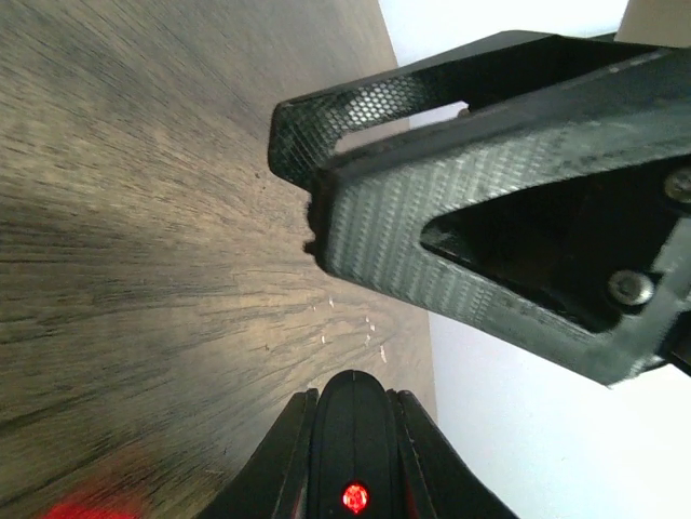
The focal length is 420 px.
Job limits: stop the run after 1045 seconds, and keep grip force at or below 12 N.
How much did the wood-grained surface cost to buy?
The photo can't tell us what that surface cost.

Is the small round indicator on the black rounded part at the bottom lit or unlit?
Lit

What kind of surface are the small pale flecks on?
A brown wood-grained surface

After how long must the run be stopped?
1045 seconds

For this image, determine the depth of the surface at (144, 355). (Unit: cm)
9 centimetres

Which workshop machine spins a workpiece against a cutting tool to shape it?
A lathe spins the workpiece while a cutting tool shapes it.

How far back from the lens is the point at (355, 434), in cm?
7 centimetres

